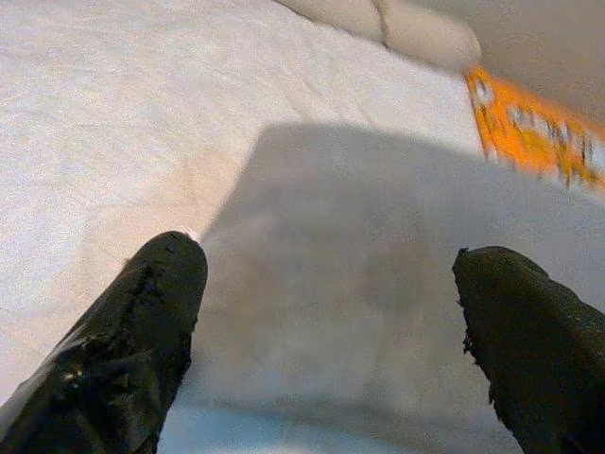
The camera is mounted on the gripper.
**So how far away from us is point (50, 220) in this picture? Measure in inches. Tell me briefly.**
Point (50, 220) lies at roughly 12.1 in from the camera.

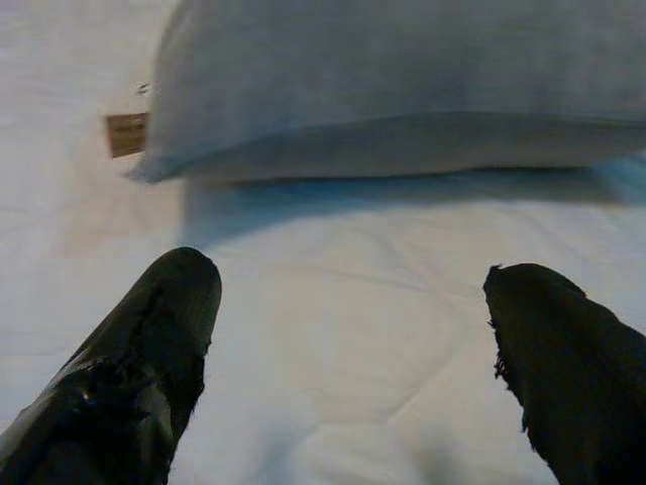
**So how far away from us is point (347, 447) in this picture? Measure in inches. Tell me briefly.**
Point (347, 447) lies at roughly 8.8 in from the camera.

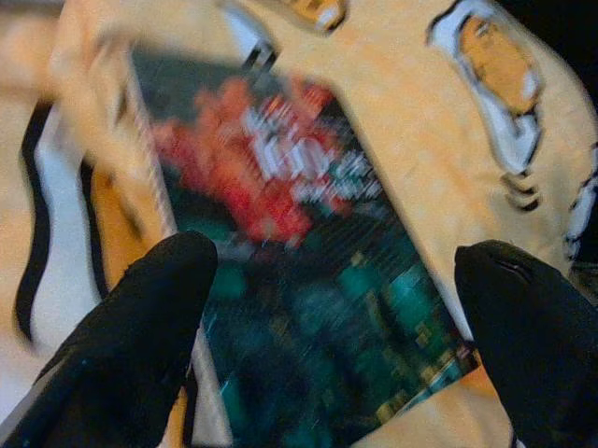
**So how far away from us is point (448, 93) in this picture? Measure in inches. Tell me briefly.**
Point (448, 93) lies at roughly 13.1 in from the camera.

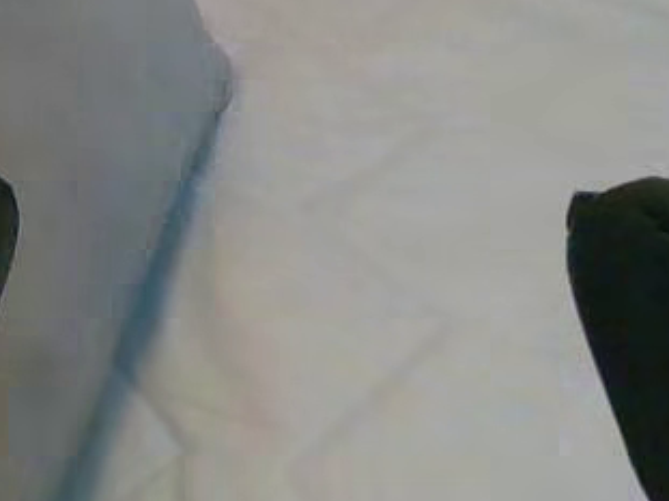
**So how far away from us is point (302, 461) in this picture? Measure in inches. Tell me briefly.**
Point (302, 461) lies at roughly 12.7 in from the camera.

